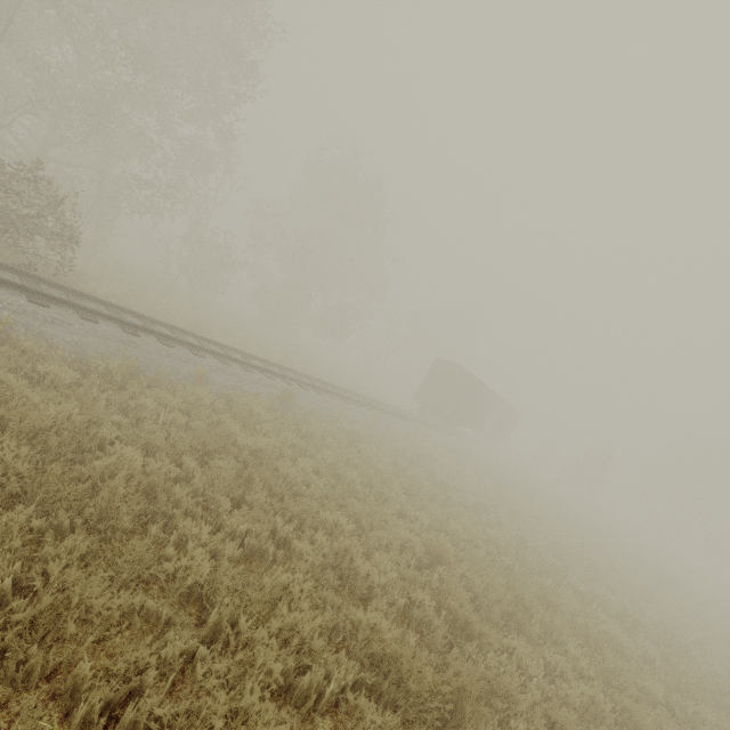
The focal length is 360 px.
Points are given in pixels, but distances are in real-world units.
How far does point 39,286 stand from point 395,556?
10.7m

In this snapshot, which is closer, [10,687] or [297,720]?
[10,687]

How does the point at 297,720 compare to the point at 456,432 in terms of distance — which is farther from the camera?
the point at 456,432

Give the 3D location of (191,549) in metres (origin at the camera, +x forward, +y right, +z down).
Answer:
(4.22, -2.01, 2.13)

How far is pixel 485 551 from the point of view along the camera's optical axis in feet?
33.3

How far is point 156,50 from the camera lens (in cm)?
1920

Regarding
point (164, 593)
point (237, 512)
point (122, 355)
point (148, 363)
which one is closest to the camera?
point (164, 593)

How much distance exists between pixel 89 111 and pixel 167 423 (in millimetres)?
17141

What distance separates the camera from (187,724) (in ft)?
9.41

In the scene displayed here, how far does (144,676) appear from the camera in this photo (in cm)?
300

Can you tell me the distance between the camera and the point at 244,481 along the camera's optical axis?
258 inches

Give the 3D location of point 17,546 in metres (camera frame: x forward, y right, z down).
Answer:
(3.37, -3.20, 1.68)

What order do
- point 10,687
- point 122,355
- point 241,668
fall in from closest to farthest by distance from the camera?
1. point 10,687
2. point 241,668
3. point 122,355

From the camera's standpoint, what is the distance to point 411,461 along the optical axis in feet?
48.4

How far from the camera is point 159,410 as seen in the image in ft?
24.5

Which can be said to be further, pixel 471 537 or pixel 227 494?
pixel 471 537

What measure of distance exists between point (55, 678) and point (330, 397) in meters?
13.8

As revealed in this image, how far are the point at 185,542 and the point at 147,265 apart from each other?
31637 millimetres

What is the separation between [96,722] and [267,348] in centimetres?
2013

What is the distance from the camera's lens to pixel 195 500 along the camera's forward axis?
5461 millimetres

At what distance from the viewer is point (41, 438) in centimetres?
470
